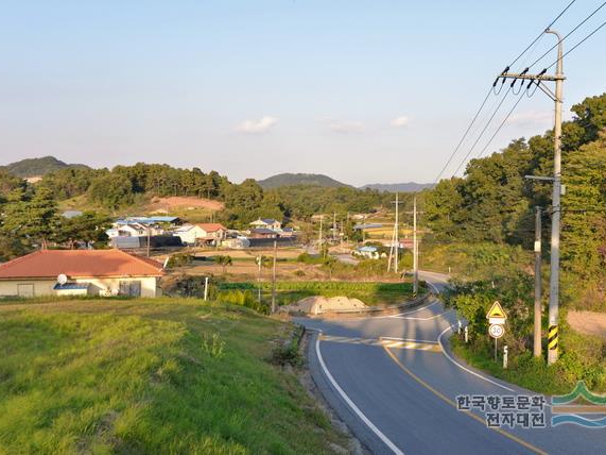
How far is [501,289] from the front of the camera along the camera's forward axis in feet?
80.9

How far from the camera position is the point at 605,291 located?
4015 cm

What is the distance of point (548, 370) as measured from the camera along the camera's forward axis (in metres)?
17.8

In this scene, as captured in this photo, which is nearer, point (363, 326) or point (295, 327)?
point (295, 327)

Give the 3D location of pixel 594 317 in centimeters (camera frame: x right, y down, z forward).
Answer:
(1975, 607, 3659)

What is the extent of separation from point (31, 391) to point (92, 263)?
29.5 m

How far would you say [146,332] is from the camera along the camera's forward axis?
46.0ft

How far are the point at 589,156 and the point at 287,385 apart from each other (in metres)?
36.2

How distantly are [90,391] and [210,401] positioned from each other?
6.62 feet

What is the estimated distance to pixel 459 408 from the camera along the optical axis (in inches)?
577

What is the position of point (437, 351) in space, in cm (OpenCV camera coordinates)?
(666, 611, 2662)

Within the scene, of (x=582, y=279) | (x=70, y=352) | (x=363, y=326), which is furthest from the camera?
(x=582, y=279)

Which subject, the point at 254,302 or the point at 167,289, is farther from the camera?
the point at 167,289

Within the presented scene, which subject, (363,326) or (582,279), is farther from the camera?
(582,279)

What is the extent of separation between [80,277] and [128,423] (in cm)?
3002

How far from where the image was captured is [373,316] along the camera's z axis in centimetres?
4410

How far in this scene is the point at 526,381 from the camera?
17.8 meters

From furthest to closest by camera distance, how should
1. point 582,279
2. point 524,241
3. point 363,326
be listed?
point 524,241
point 582,279
point 363,326

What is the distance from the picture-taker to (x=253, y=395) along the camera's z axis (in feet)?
34.9

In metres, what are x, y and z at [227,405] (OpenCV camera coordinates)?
(-1.26, 2.97, 8.95)

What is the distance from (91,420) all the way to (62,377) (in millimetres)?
2403

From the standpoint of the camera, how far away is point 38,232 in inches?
2242

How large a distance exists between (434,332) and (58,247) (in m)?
46.3
